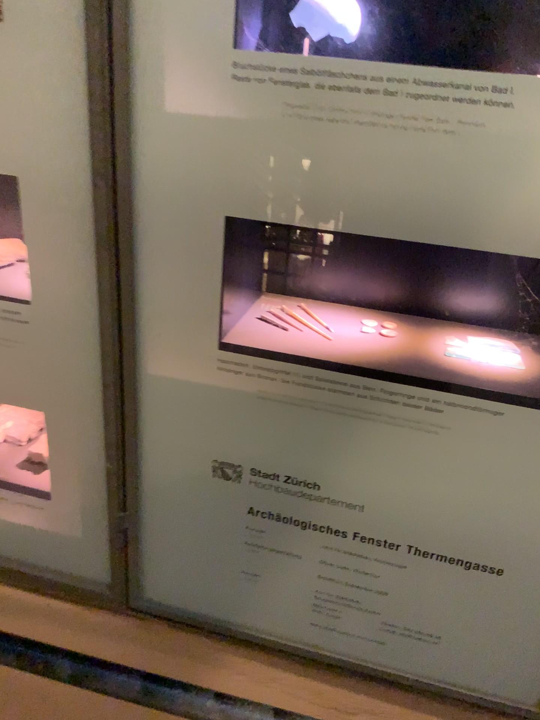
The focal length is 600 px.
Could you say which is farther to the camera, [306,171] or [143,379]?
[143,379]

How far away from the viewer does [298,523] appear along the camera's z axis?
2.47 feet

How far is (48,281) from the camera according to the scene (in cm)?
71

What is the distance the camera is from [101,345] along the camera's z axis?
716 millimetres

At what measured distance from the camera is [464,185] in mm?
545

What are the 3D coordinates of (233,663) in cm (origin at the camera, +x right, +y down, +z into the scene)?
(-5, 47, 90)

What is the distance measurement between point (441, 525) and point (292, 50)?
0.60 m

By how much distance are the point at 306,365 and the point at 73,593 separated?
0.55 metres

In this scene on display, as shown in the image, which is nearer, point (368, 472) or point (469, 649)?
point (368, 472)

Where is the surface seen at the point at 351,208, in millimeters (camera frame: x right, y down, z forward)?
(80, -139, 578)

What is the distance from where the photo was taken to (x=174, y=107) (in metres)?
0.57

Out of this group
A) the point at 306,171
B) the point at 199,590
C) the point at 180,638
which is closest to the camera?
the point at 306,171

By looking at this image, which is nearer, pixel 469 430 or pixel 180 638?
pixel 469 430

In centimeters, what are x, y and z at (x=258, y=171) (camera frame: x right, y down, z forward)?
(-1, -18, 58)

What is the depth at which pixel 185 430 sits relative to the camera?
0.74m

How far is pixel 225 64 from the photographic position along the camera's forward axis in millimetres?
551

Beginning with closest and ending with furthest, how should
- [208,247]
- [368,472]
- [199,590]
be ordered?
[208,247] < [368,472] < [199,590]

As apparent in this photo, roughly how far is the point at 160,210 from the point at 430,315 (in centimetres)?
41

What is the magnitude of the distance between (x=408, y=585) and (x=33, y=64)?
73 cm

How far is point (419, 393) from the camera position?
25.4 inches

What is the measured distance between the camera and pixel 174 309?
2.21 feet

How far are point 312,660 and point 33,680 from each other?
1.71 ft

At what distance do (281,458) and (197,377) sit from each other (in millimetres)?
141
